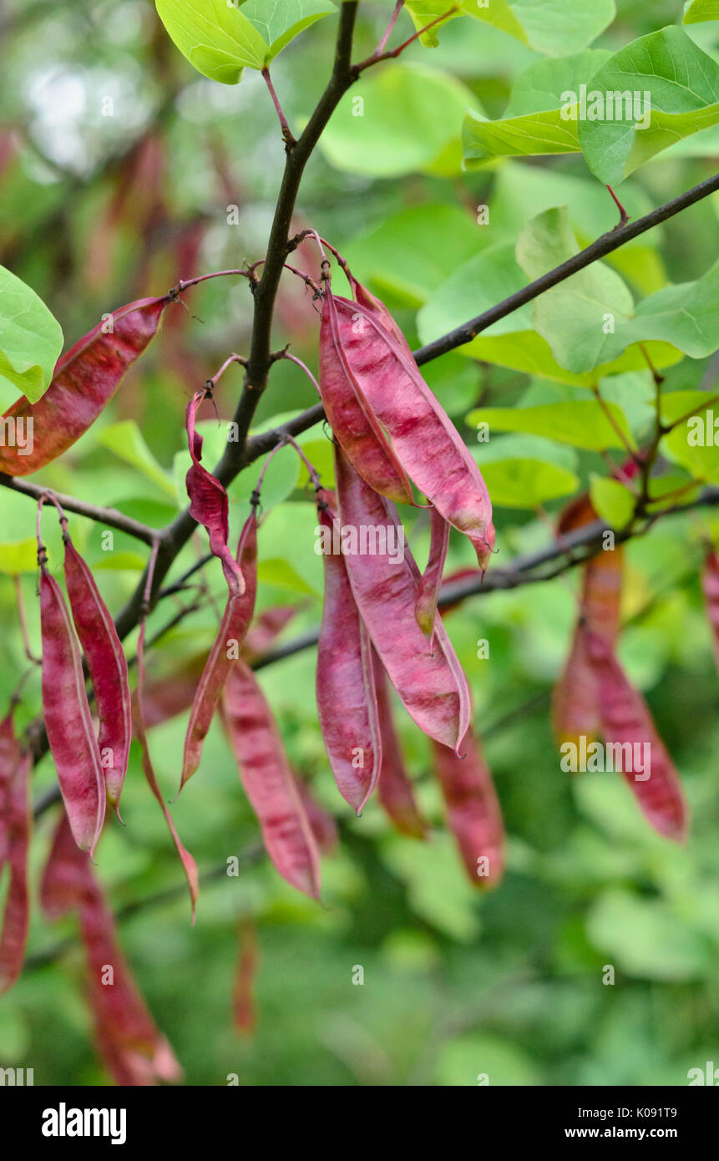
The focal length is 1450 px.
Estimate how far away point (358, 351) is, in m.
0.372
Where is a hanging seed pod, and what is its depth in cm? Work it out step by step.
Location: (346, 677)
Endpoints: (326, 491), (358, 812)
Apparent size = √((358 − 326)² + (812 − 491)²) = 323 px
True size ≈ 8.8 cm
Depth = focal length × true size ÷ apparent size = 1450 × 8.8 ÷ 323 = 39.5 cm
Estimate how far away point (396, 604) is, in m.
0.377
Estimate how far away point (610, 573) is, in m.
0.577
